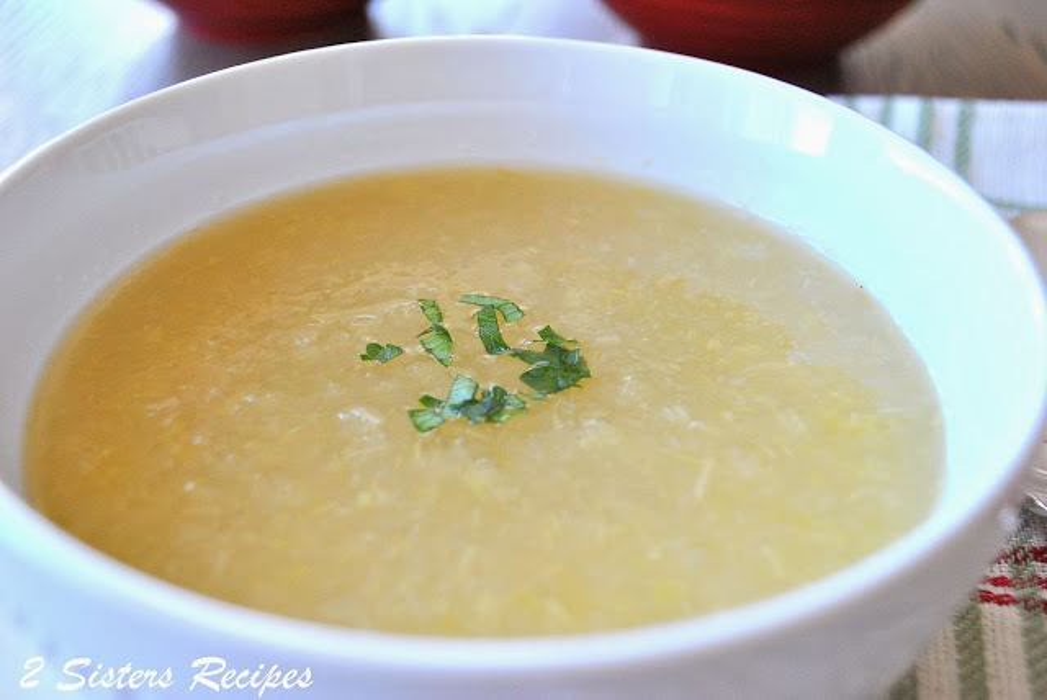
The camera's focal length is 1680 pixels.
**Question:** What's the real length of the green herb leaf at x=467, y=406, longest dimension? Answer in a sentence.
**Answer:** Tip to tip, the green herb leaf at x=467, y=406 measures about 1.6cm.

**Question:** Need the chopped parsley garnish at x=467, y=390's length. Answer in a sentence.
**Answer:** The estimate for the length of the chopped parsley garnish at x=467, y=390 is 3.1cm.

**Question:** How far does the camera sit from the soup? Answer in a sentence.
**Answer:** The soup sits 21.4cm from the camera.

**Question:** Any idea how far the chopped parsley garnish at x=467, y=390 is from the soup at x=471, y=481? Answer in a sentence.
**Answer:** In the real scene, the chopped parsley garnish at x=467, y=390 and the soup at x=471, y=481 are separated by 1.9cm, point to point.

